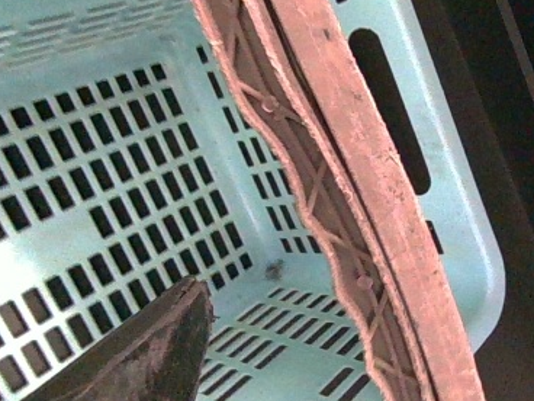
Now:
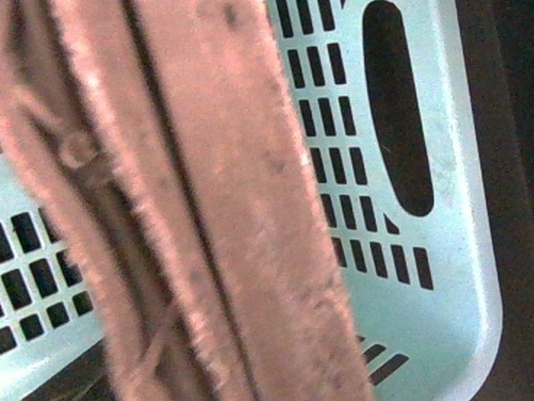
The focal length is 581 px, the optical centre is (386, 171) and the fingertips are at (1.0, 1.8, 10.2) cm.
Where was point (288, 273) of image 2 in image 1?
[371, 146]
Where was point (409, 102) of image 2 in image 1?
[397, 104]
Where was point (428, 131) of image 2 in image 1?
[416, 123]
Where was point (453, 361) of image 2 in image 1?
[471, 304]
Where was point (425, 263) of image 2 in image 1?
[434, 232]
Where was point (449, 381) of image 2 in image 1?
[471, 319]
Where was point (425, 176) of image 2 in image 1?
[420, 160]
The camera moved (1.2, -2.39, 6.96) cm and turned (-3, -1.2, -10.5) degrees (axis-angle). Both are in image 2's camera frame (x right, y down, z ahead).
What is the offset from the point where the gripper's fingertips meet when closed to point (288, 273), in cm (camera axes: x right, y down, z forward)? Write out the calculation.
Same point in image 1: (371, 146)
Lens distortion: small
Corrected for the turn = (371, 146) rotated by (3, 1.2, 10.5) degrees = (391, 114)
Shift in y = 114 - 273 = -159 px
Pixels from centre = 114 - 171 = -57 px
Depth = (focal length * move down - pixels from centre * move ahead) / shift = (581 * (-2.39) - (-57) * 6.96) / (-159) = (-1388.59 - (-396.72)) / (-159) = -991.87 / (-159) = 6.2 cm
Right of the camera = (x - centre x) * depth / focal length = (288 - 386) * 6.2 / 581 = -1.0 cm
Down from the camera = (y - centre y) * depth / focal length = (273 - 171) * 6.2 / 581 = 1.1 cm
Offset = (right, down, depth) - fingertips = (-1.0, 1.1, 6.2) - (1.0, 1.8, 10.2) = (-2.0, -0.7, -4.0) cm
Would the fingertips close on that exact spot? no
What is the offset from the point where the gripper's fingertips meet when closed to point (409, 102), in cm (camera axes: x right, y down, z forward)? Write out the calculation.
Same point in image 1: (397, 104)
Lens distortion: small
Corrected for the turn = (397, 104) rotated by (3, 1.2, 10.5) degrees = (424, 77)
Shift in y = 77 - 102 = -25 px
Pixels from centre = 77 - 171 = -94 px
Depth = (focal length * move down - pixels from centre * move ahead) / shift = (581 * (-2.39) - (-94) * 6.96) / (-25) = (-1388.59 - (-654.24)) / (-25) = -734.35 / (-25) = 29.4 cm
Right of the camera = (x - centre x) * depth / focal length = (409 - 386) * 29.4 / 581 = 1.2 cm
Down from the camera = (y - centre y) * depth / focal length = (102 - 171) * 29.4 / 581 = -3.5 cm
Offset = (right, down, depth) - fingertips = (1.2, -3.5, 29.4) - (1.0, 1.8, 10.2) = (0.2, -5.3, 19.2) cm
Would the fingertips close on that exact spot? no
